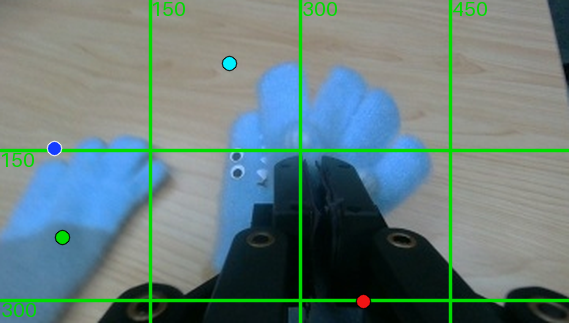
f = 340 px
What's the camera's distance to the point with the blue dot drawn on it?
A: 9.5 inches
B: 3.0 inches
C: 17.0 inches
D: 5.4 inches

A

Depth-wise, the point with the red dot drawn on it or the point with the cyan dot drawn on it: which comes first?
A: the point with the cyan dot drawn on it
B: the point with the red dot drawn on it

B

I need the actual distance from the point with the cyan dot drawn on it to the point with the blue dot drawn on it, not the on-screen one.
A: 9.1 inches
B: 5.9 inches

B

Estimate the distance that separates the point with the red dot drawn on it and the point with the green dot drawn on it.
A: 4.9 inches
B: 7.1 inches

B

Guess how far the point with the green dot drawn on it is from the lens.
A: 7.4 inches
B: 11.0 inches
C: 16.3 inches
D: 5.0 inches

A

